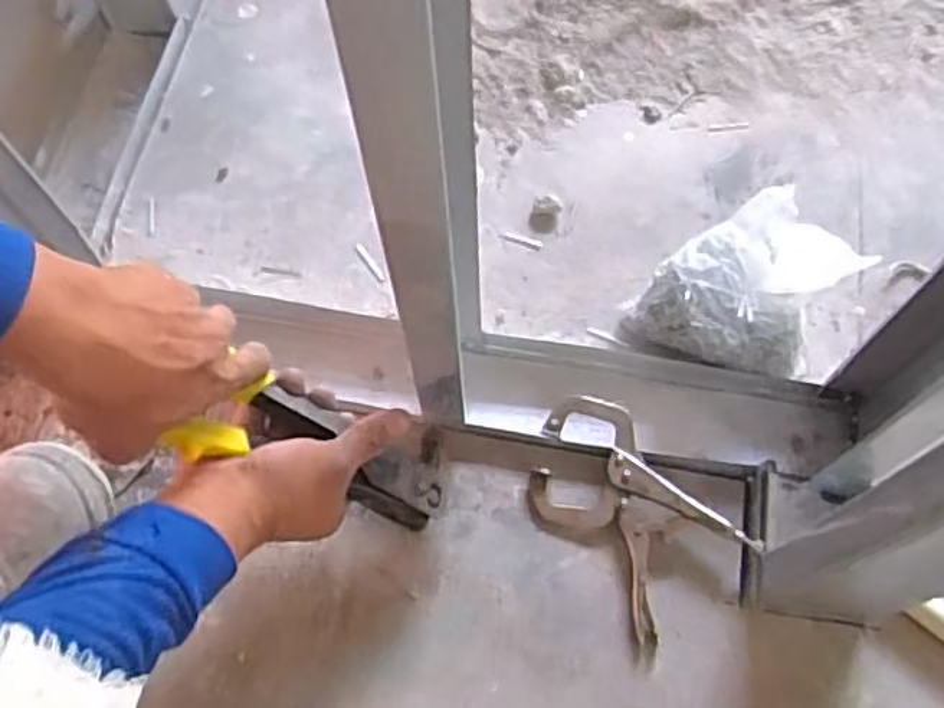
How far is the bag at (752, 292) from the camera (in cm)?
62.8
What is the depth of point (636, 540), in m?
0.588
